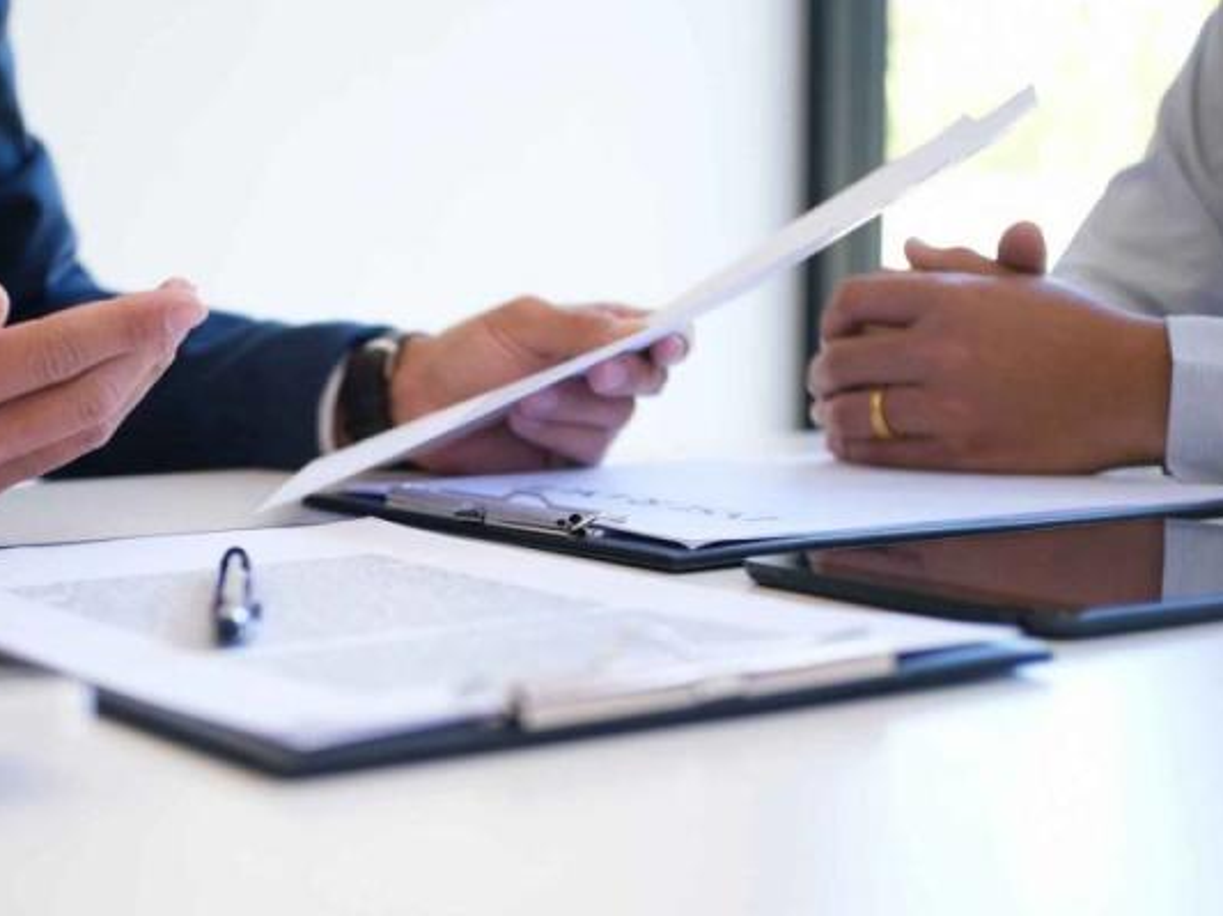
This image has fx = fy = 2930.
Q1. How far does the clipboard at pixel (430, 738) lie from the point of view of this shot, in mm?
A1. 762 mm, roughly.

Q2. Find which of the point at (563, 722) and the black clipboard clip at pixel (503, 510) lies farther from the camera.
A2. I'd go with the black clipboard clip at pixel (503, 510).

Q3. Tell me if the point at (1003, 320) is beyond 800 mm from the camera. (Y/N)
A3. Y

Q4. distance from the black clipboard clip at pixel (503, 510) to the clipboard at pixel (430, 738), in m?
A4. I'd say 0.398 m.

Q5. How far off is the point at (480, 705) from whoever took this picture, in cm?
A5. Somewhere near 77.1 cm.

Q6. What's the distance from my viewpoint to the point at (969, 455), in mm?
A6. 1386 mm from the camera.

